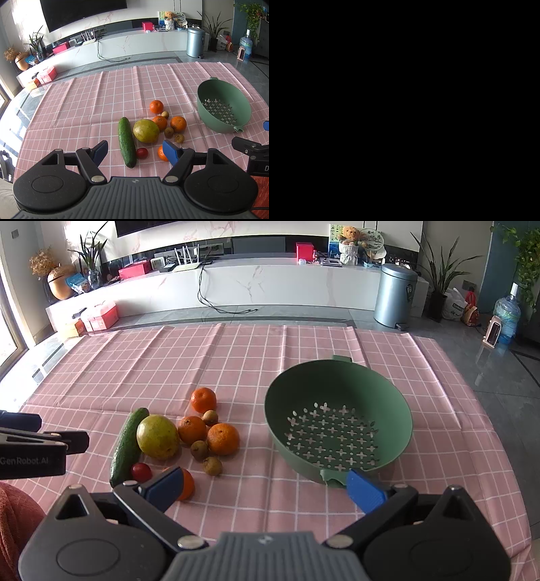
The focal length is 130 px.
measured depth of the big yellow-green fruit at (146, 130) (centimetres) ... 30
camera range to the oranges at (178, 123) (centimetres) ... 32
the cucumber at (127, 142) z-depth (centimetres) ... 31
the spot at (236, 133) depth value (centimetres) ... 30
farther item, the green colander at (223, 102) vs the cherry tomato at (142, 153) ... green colander
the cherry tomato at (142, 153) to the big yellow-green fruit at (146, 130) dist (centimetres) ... 6
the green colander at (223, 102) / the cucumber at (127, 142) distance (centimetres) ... 37
